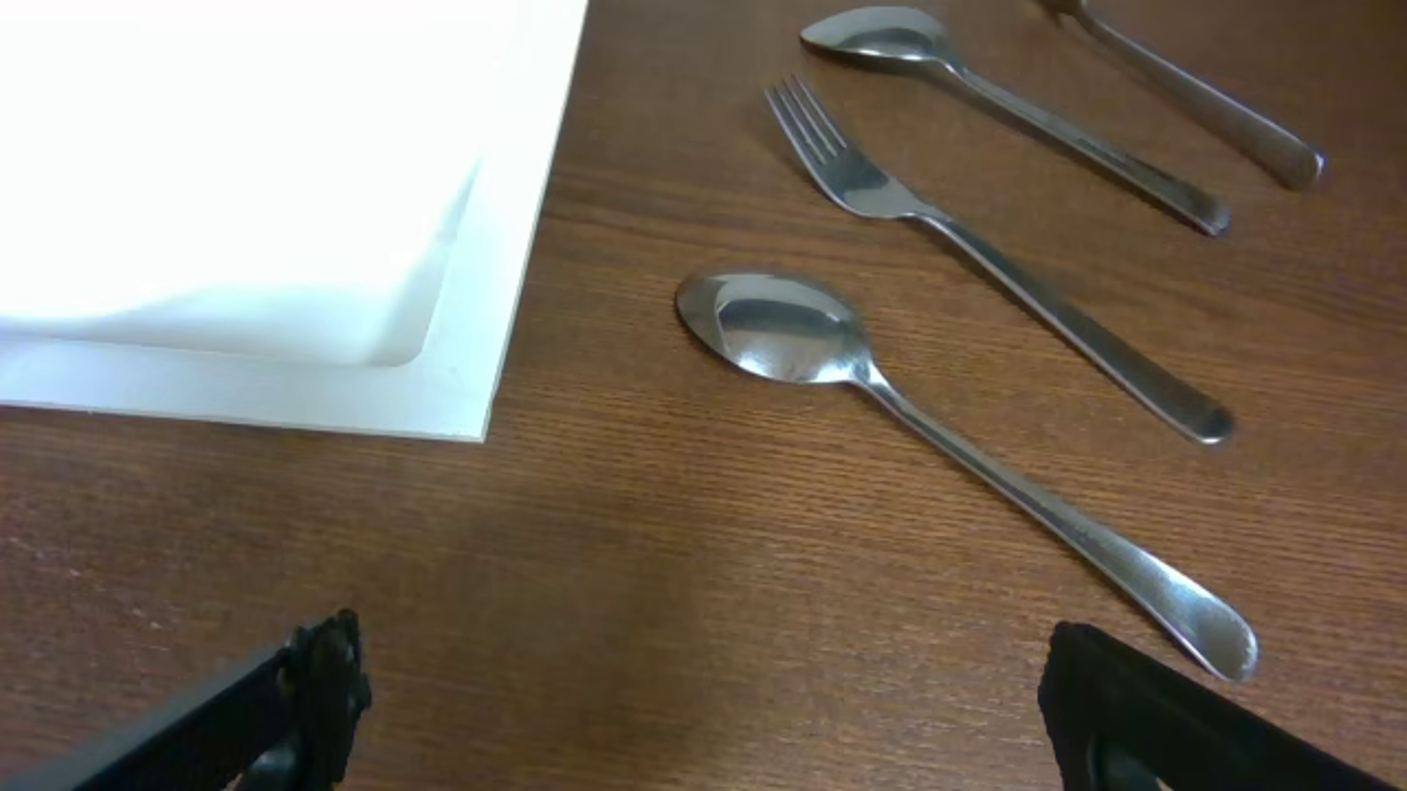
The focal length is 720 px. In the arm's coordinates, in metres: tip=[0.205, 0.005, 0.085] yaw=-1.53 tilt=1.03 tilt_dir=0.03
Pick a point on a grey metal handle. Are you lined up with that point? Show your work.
Grey metal handle: at (1199, 618)
Where the gripper would land, going straight down: (689, 753)
Offset right in the image ≈ 0.140 m
Offset up in the image ≈ 0.036 m
Image right, in the arm's axes = (cos(yaw), sin(yaw)) = (cos(-1.53), sin(-1.53)) = (0.041, -0.999)
Image up, in the arm's axes = (-sin(yaw), cos(yaw)) = (0.999, 0.041)
Move = offset right × image right + offset up × image up = 0.140 × (0.041, -0.999) + 0.036 × (0.999, 0.041) = (0.042, -0.138) m
Goal = tip + move = (0.205, 0.005) + (0.042, -0.138) = (0.247, -0.133) m
Distance to move = √(0.042² + (-0.138)²) = 0.144 m
Lined up (within 0.02 m)? 0.144 ≥ 0.02, so no
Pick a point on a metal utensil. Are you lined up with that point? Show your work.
Metal utensil: at (862, 187)
Where the gripper would land, going straight down: (689, 753)
Offset right in the image ≈ 0.062 m
Offset up in the image ≈ 0.193 m
Image right, in the arm's axes = (cos(yaw), sin(yaw)) = (cos(-1.53), sin(-1.53)) = (0.041, -0.999)
Image up, in the arm's axes = (-sin(yaw), cos(yaw)) = (0.999, 0.041)
Move = offset right × image right + offset up × image up = 0.062 × (0.041, -0.999) + 0.193 × (0.999, 0.041) = (0.195, -0.054) m
Goal = tip + move = (0.205, 0.005) + (0.195, -0.054) = (0.400, -0.049) m
Distance to move = √(0.195² + (-0.054)²) = 0.202 m
Lined up (within 0.02 m)? 0.202 ≥ 0.02, so no
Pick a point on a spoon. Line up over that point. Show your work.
Spoon: at (770, 319)
Where the gripper would land, going straight down: (689, 753)
Offset right in the image ≈ 0.024 m
Offset up in the image ≈ 0.125 m
Image right, in the arm's axes = (cos(yaw), sin(yaw)) = (cos(-1.53), sin(-1.53)) = (0.041, -0.999)
Image up, in the arm's axes = (-sin(yaw), cos(yaw)) = (0.999, 0.041)
Move = offset right × image right + offset up × image up = 0.024 × (0.041, -0.999) + 0.125 × (0.999, 0.041) = (0.126, -0.019) m
Goal = tip + move = (0.205, 0.005) + (0.126, -0.019) = (0.331, -0.014) m
Distance to move = √(0.126² + (-0.019)²) = 0.127 m
Lined up already (within 0.02 m)? 0.127 ≥ 0.02, so no
